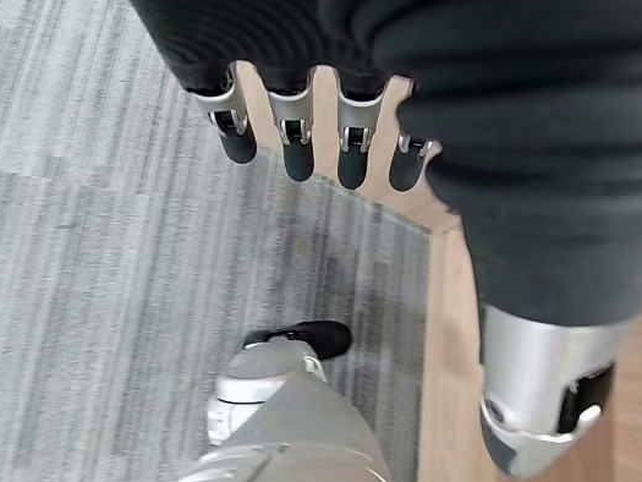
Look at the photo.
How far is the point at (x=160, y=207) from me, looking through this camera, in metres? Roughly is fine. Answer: 0.64 m from the camera.
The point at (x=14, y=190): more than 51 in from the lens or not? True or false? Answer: false
